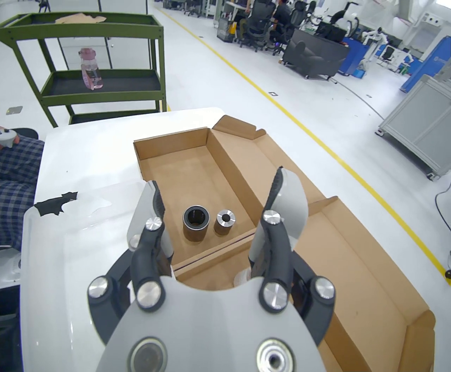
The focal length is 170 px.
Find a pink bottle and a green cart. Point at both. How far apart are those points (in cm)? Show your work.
Pink bottle: at (91, 72), depth ≈ 92.5 cm
Green cart: at (101, 97), depth ≈ 87.6 cm
Gap across the image ≈ 20.9 cm
Depth gap = 92.5 - 87.6 = 4.9 cm
Distance = sqrt(gap across the image^2 + depth gap^2) = sqrt(20.9^2 + 4.9^2) = 21.5 cm
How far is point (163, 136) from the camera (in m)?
0.440
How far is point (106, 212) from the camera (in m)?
0.342
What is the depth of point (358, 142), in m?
1.843
